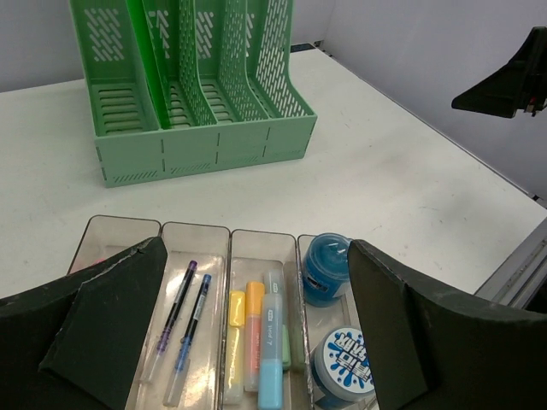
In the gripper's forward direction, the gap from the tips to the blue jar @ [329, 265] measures 10.4 centimeters.
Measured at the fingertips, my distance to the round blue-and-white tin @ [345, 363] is 21.6 centimeters.
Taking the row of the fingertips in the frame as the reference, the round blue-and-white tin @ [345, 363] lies below it.
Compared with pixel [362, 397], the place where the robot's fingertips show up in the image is higher.
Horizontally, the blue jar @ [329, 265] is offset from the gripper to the right.
